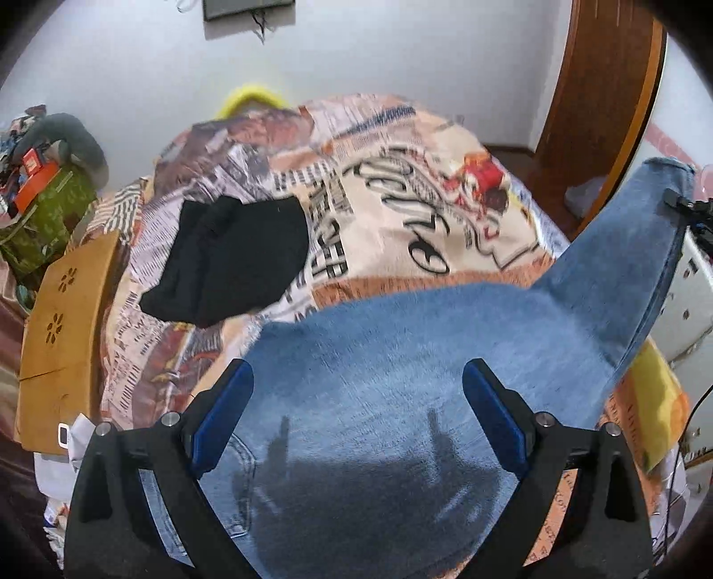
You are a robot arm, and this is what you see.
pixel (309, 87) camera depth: 109.2cm.
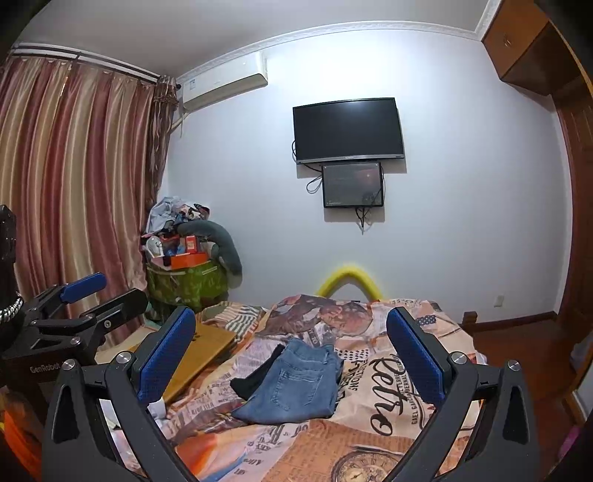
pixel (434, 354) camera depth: 7.3cm.
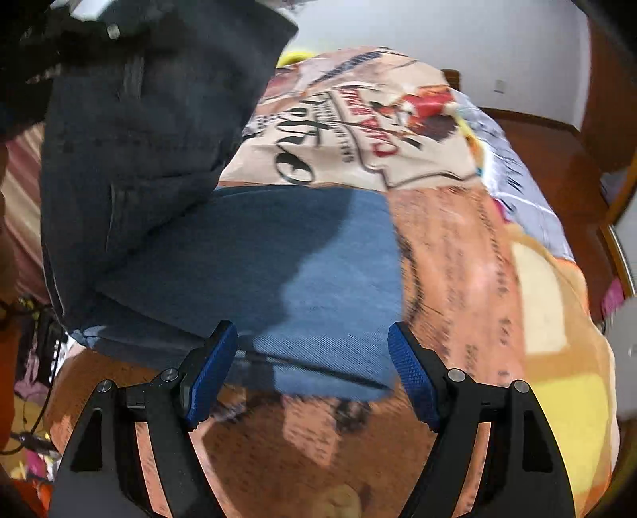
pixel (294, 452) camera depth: 10.4cm.
